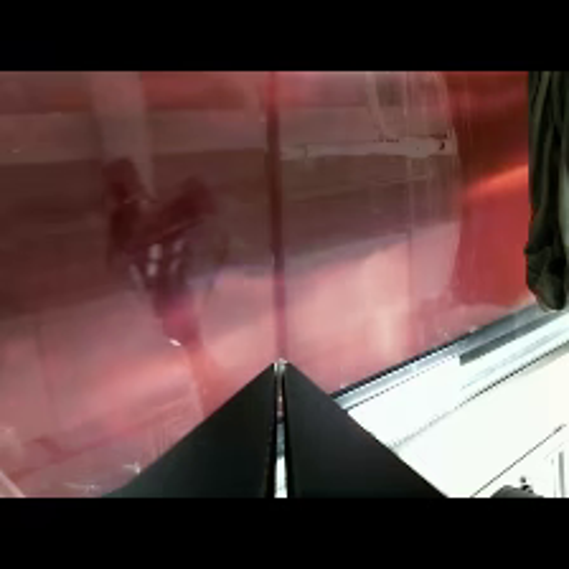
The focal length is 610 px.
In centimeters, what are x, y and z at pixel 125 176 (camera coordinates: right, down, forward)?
(-7.7, -6.5, 33.5)

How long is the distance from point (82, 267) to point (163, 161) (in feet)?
0.26

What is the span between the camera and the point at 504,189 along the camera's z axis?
59.6cm

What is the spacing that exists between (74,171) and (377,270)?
0.25 meters

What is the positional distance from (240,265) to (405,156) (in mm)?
188

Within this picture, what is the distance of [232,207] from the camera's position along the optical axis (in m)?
0.38

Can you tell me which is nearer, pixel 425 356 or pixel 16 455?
pixel 16 455

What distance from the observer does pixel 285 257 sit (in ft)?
1.36

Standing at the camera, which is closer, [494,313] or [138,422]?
[138,422]

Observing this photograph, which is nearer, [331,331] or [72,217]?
[72,217]

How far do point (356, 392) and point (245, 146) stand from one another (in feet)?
0.69

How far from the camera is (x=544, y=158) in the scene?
2.025 ft

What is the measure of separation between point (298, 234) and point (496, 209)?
26.5 centimetres

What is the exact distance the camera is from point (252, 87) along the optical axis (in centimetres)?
38.8

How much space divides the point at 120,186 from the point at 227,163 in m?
0.07

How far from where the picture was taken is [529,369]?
667 mm

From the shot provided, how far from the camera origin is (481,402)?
0.60 meters

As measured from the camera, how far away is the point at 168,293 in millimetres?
359

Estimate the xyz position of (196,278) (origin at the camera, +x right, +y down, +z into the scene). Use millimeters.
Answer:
(-42, -10, 371)

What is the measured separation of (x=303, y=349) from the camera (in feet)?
1.43

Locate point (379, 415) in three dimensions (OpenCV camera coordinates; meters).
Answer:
(0.094, 0.099, 0.500)
